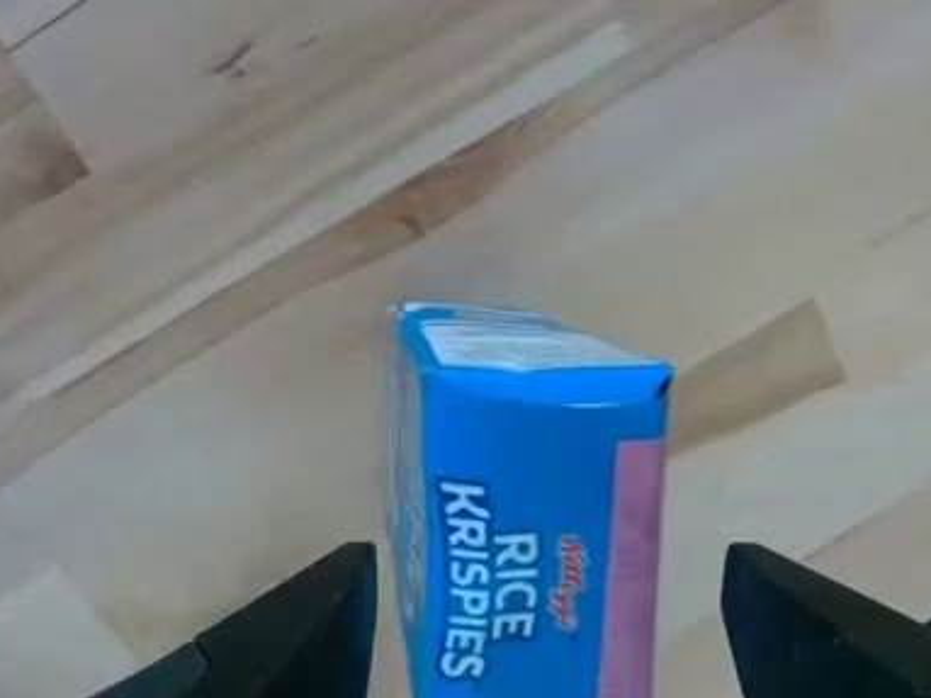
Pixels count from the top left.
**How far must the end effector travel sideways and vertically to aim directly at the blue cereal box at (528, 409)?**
4 millimetres left; 19 millimetres up.

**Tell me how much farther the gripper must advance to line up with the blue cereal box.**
20 millimetres.

